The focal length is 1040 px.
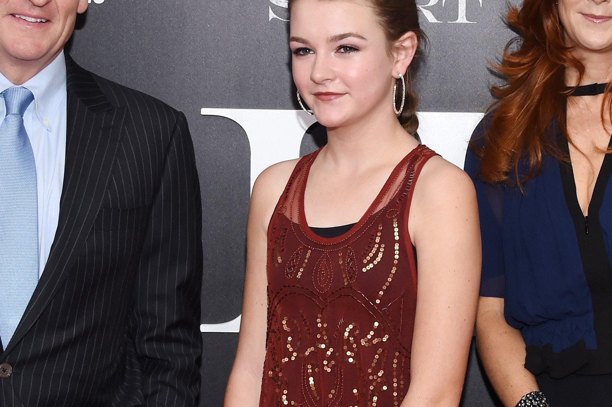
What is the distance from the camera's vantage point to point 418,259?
1900 millimetres

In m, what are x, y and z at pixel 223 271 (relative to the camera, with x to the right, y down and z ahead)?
(-0.23, 0.19, 2.94)

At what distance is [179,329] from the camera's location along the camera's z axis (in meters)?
2.18

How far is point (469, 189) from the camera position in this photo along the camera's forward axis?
1935mm

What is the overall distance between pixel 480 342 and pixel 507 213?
0.93 ft

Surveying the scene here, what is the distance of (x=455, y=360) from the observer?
185 cm

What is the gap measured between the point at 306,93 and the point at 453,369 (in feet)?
1.94

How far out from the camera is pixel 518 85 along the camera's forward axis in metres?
2.34

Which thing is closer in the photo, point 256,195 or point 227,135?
point 256,195

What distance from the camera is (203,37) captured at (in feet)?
9.47

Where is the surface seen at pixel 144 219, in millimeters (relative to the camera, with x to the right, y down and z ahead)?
(-320, 34, 2140)

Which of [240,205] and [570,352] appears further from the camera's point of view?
[240,205]

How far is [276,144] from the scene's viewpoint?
9.42 ft

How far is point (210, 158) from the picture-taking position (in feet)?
9.59

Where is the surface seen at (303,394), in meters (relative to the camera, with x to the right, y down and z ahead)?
(0.00, 0.36, 1.96)

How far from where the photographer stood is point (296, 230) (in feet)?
6.62

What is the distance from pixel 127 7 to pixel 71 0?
71 centimetres

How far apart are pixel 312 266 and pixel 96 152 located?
50 cm

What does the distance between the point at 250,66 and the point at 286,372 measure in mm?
1140

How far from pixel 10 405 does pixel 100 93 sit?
66 centimetres
